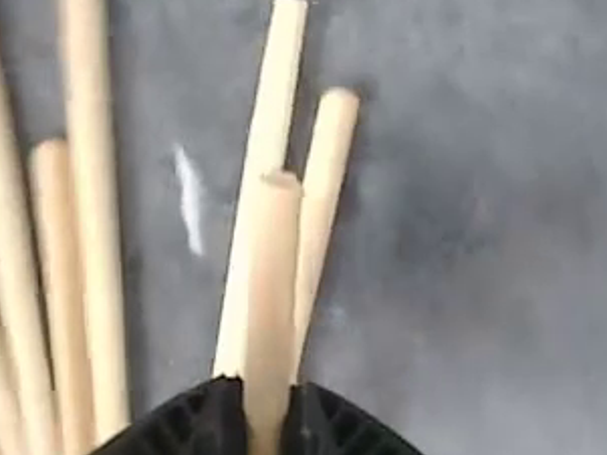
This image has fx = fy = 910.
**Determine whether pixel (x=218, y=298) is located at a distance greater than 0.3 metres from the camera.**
No.

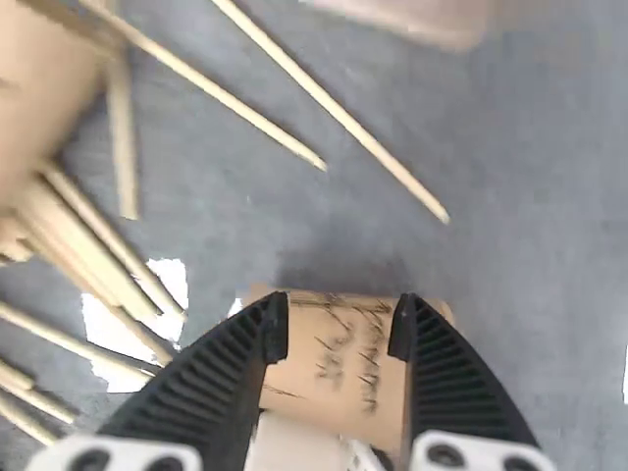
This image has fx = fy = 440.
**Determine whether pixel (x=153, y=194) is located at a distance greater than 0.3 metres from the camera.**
No.

